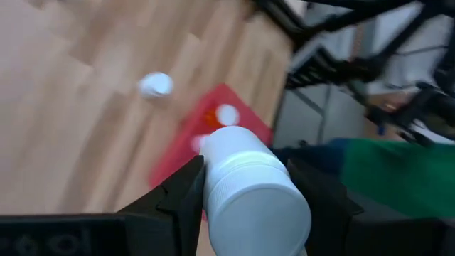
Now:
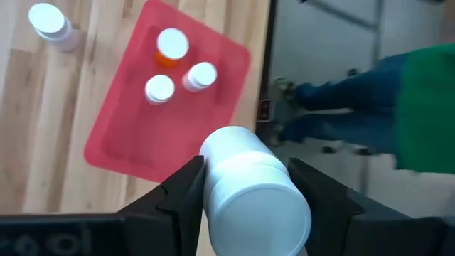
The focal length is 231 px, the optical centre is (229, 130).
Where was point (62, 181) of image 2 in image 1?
[116, 202]
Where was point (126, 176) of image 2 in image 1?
hidden
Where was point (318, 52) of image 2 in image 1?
[281, 119]
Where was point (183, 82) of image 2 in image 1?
hidden
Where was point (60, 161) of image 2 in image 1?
[119, 184]
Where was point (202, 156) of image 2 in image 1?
on the gripper
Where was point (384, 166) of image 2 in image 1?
hidden
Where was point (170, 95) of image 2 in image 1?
hidden
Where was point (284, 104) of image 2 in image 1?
hidden
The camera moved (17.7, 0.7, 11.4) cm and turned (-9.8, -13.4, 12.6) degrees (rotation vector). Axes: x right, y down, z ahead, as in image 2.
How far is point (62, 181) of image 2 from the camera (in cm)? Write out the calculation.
In image 1: (116, 202)
Lens distortion: small
Corrected for the turn = (116, 202) rotated by (9.8, 13.4, -12.6) degrees = (192, 172)
Parallax in x = 192 − 62 = 130 px
Pixels from centre = 192 − 229 = -37 px
Depth = (focal length × move right − pixels from centre × move ahead) ÷ parallax = (231 × 17.7 − (-37) × 11.4) ÷ 130 = (4088.7 − (-421.8)) ÷ 130 = 4510.5 ÷ 130 = 34.7 cm
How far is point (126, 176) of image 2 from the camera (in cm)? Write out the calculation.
In image 1: hidden, so can't triangulate
Depth ≈ 38.1 cm
